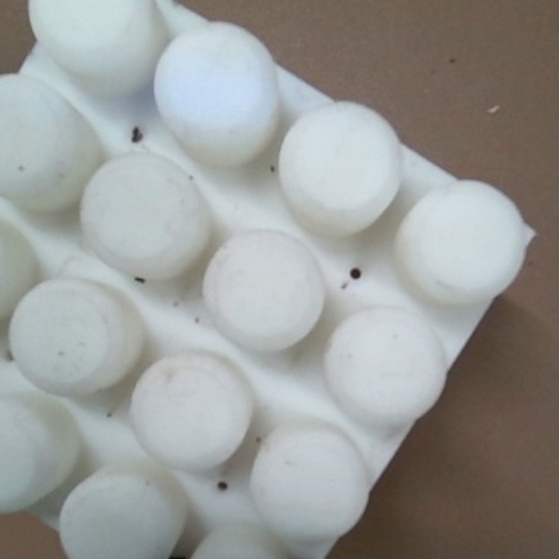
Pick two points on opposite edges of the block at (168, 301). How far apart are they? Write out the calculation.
True size ≈ 12.4 cm
Edges: (37, 515), (303, 83)
Size in pixels = √((303 - 37)² + (515 - 83)²) = 507 px
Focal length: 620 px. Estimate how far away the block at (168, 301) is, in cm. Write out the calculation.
Distance = focal length × true size / size in pixels = 620 × 12.4 / 507 = 15.2 cm
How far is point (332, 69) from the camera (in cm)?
20.3
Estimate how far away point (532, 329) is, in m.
0.196
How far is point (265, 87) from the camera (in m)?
0.127
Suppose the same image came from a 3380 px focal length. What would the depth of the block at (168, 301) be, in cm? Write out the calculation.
Distance = focal length × true size / size in pixels = 3380 × 12.4 / 507 = 82.7 cm
